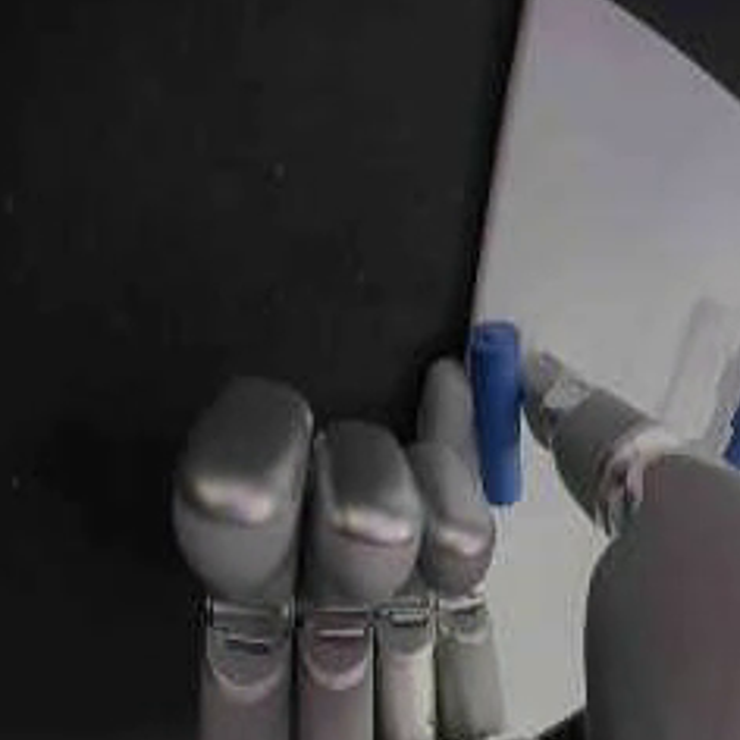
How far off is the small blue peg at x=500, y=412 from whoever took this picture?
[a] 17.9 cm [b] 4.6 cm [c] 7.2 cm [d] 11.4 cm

d

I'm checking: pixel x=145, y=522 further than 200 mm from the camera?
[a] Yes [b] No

b

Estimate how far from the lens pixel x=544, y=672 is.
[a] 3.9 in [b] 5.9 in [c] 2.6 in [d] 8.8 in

d

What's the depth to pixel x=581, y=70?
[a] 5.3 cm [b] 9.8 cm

b

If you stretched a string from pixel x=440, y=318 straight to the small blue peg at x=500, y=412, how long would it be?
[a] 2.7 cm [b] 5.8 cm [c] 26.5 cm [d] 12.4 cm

a

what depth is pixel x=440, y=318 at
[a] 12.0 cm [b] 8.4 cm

a

